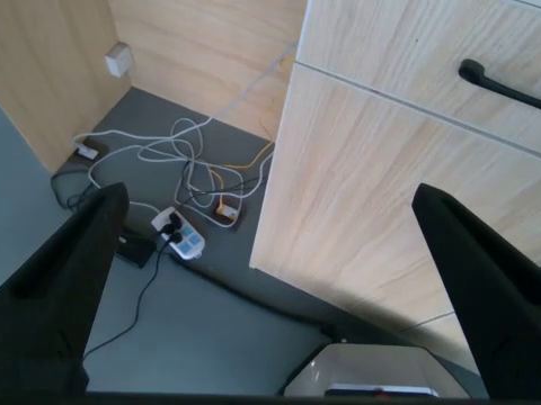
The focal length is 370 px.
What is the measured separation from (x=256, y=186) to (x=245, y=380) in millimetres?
548

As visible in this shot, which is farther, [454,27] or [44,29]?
[44,29]

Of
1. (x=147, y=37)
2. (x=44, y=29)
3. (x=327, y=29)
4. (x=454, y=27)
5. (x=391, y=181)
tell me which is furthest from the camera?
(x=147, y=37)

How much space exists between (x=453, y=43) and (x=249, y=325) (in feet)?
2.718

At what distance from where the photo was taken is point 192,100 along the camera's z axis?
1213 mm

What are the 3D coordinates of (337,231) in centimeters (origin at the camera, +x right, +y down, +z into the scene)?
(12.0, 5.2, 68.6)

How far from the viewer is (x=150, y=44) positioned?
1.090 metres

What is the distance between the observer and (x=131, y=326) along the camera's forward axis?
0.948m

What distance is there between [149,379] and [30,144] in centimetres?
69.5

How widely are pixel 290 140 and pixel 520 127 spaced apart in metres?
0.263

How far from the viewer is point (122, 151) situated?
1.156 m

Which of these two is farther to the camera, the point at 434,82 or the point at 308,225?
the point at 308,225

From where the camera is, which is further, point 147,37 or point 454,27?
point 147,37

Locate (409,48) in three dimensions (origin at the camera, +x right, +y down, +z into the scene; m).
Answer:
(0.131, -0.145, 0.366)

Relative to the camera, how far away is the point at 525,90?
360mm

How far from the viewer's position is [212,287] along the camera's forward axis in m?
1.023

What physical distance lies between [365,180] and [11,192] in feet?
3.396

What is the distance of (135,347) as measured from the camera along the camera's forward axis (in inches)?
36.54

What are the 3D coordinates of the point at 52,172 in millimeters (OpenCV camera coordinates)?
(-660, -90, 1096)

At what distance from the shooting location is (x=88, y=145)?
1151 mm

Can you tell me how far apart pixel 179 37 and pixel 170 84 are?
0.193 meters

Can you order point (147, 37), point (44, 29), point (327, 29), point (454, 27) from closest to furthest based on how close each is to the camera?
point (454, 27) < point (327, 29) < point (44, 29) < point (147, 37)

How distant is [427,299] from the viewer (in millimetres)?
767
